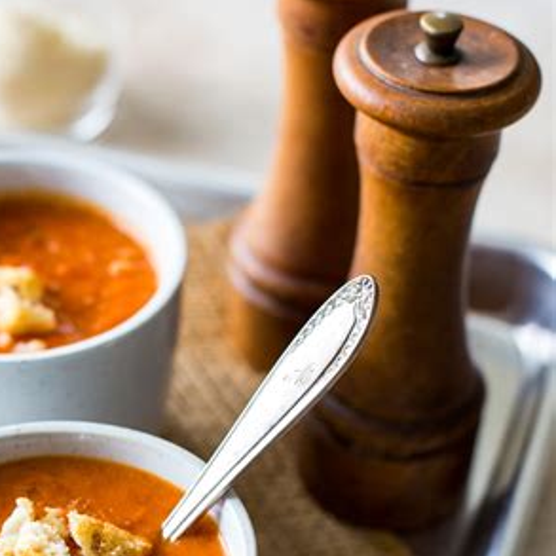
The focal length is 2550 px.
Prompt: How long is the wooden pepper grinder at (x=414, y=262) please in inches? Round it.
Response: 6 inches

